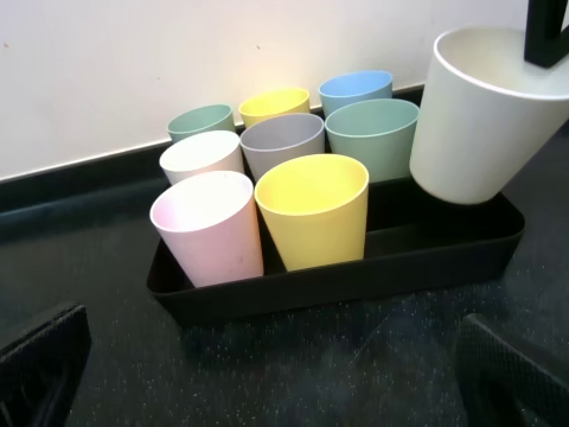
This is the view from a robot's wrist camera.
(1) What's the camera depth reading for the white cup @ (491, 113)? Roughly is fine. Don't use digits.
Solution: twenty-one centimetres
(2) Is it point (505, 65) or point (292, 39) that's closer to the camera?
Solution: point (505, 65)
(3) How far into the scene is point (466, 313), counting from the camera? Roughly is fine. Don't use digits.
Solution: twenty-six centimetres
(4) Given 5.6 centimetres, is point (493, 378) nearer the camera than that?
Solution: no
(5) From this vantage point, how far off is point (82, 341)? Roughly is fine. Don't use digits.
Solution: nine centimetres
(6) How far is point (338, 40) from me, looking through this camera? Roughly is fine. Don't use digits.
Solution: forty-five centimetres
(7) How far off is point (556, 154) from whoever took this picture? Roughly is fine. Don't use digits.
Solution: thirty-nine centimetres
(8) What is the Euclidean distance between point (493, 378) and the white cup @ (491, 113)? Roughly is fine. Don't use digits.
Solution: sixteen centimetres
